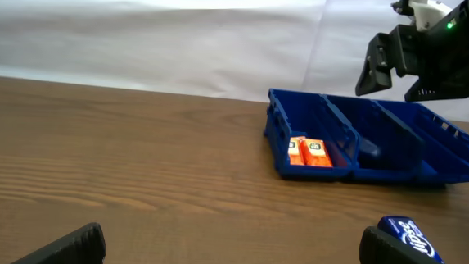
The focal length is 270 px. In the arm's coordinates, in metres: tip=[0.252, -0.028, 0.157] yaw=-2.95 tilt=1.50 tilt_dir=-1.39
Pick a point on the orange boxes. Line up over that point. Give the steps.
Orange boxes: at (310, 154)
Spot straight below the gripper: below the picture
Offset right in the picture ≈ 0.126 m
Offset up in the picture ≈ 0.277 m
Picture right, in the arm's axes = (cos(yaw), sin(yaw)) = (cos(-2.95), sin(-2.95)) = (-0.982, -0.190)
Picture up, in the arm's axes = (-sin(yaw), cos(yaw)) = (0.190, -0.982)
Move = offset right × picture right + offset up × picture up = 0.126 × (-0.982, -0.190) + 0.277 × (0.190, -0.982) = (-0.071, -0.296) m
New position = tip + move = (0.252, -0.028) + (-0.071, -0.296) = (0.181, -0.324) m
Length of the move = √((-0.071)² + (-0.296)²) = 0.304 m
Already lined up (within 0.02 m)? 0.304 ≥ 0.02, so no
